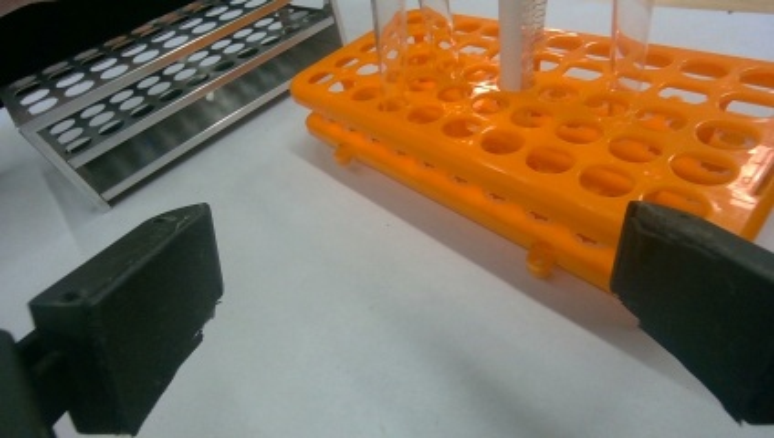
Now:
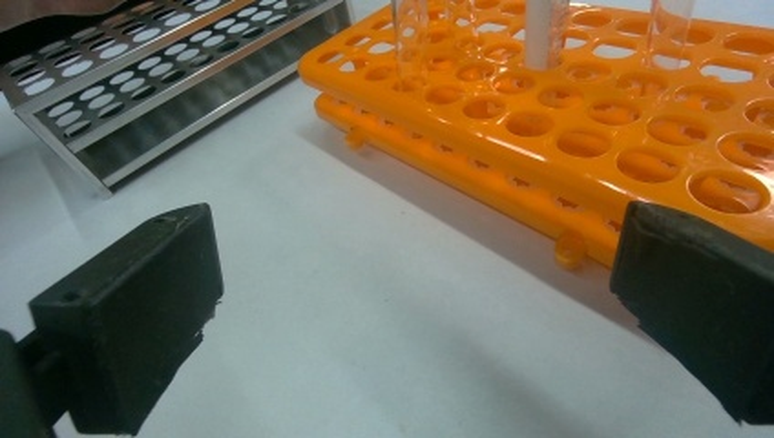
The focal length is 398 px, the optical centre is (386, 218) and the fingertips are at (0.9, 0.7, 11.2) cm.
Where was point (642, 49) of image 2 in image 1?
[607, 73]
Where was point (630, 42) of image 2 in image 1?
[597, 66]
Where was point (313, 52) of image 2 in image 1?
[304, 72]
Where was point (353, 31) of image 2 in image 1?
[342, 53]
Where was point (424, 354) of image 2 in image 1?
[405, 358]
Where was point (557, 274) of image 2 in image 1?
[530, 282]
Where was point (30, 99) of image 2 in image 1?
[34, 117]
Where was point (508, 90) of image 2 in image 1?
[486, 110]
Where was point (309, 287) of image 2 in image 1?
[298, 296]
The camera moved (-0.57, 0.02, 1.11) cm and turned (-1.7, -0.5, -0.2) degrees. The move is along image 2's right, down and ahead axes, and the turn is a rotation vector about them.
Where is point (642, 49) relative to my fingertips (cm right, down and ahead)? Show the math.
Match in image 1: (607, 73)
Lens distortion: small
Without the rotation = (607, 73) rotated by (1.7, 0.5, 0.2) degrees = (615, 60)
Disparity in x = 615 - 642 = -27 px
Pixels from centre = 615 - 386 = 229 px
Depth = (focal length × move right - pixels from centre × move ahead) / disparity = (398 × (-0.57) - 229 × 1.11) / (-27) = (-226.86 - 254.19) / (-27) = -481.05 / (-27) = 17.8 cm
Right of the camera ≈ 11.6 cm
Down from the camera ≈ -7.6 cm
From the fingertips = (right, down, depth) - fingertips = (11.6, -7.6, 17.8) - (0.9, 0.7, 11.2) = (10.7, -8.3, 6.6) cm
Between the fingers? no
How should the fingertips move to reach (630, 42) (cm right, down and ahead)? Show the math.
Match in image 1: (597, 66)
Lens distortion: small
Without the rotation = (597, 66) rotated by (1.7, 0.5, 0.2) degrees = (605, 52)
Disparity in x = 605 - 630 = -25 px
Pixels from centre = 605 - 386 = 219 px
Depth = (focal length × move right - pixels from centre × move ahead) / disparity = (398 × (-0.57) - 219 × 1.11) / (-25) = (-226.86 - 243.09) / (-25) = -469.95 / (-25) = 18.8 cm
Right of the camera ≈ 11.7 cm
Down from the camera ≈ -8.4 cm
From the fingertips = (right, down, depth) - fingertips = (11.7, -8.4, 18.8) - (0.9, 0.7, 11.2) = (10.8, -9.1, 7.6) cm
Between the fingers? no
